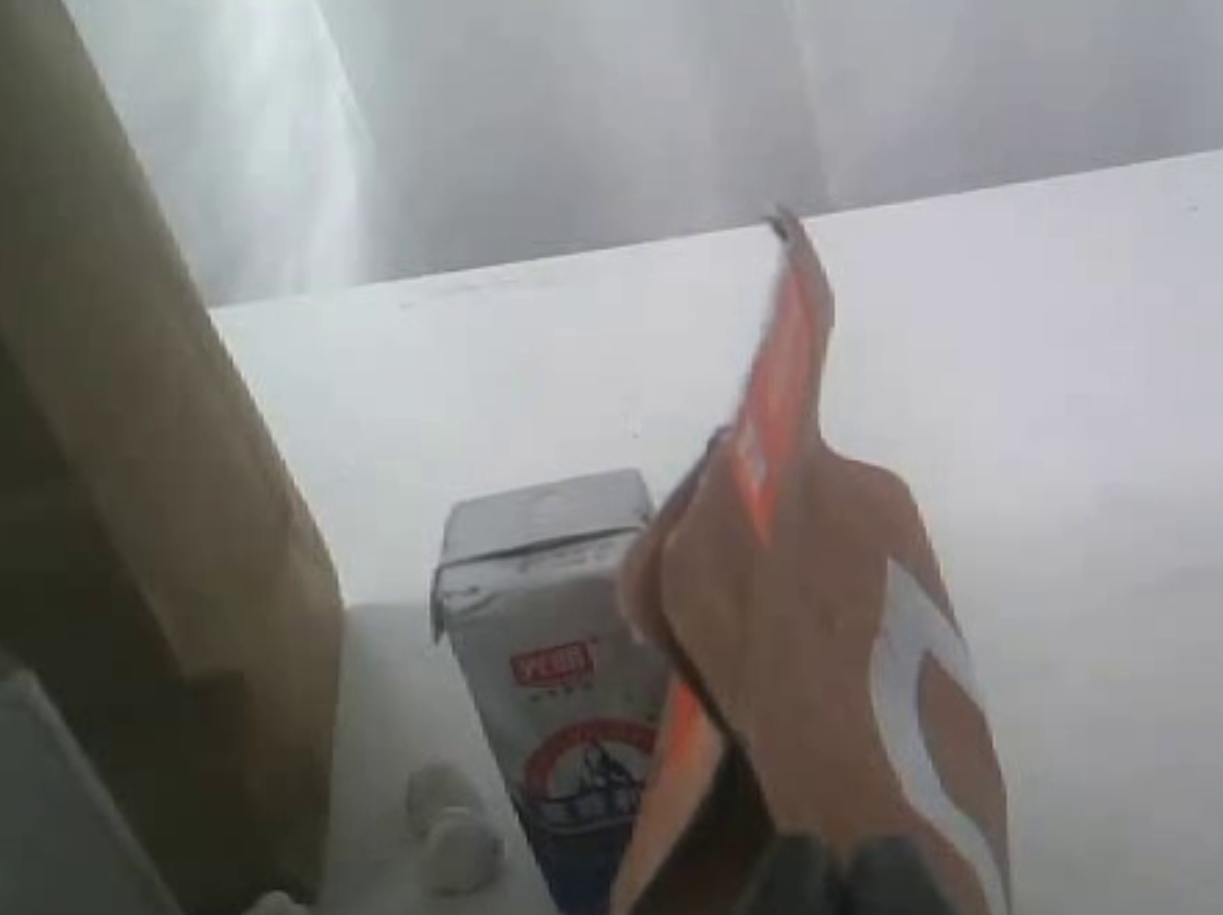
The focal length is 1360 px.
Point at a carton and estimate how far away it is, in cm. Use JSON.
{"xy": [564, 686], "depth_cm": 30.4}
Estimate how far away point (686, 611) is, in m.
0.15
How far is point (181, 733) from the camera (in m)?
0.33
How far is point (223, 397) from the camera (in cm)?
39.6
